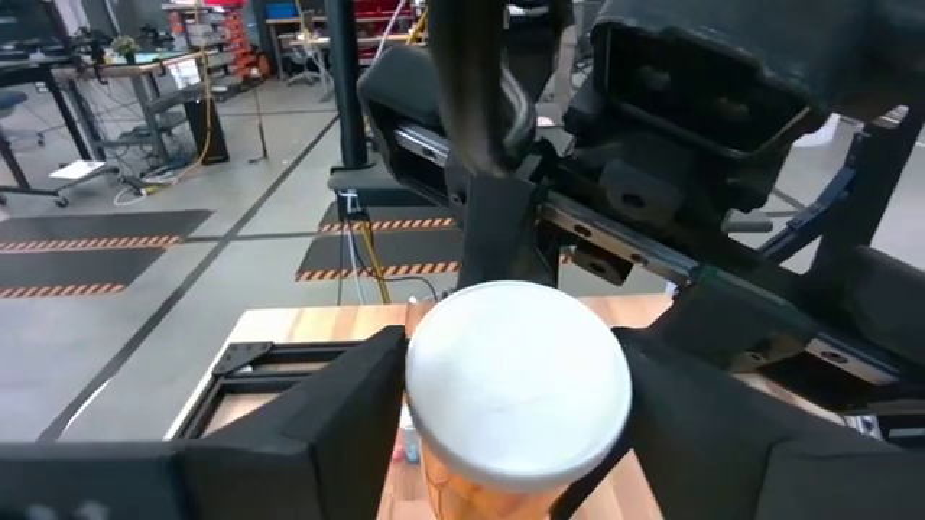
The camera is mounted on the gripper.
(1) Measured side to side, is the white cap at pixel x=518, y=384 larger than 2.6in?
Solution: No.
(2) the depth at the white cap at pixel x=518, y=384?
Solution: 0.089m.
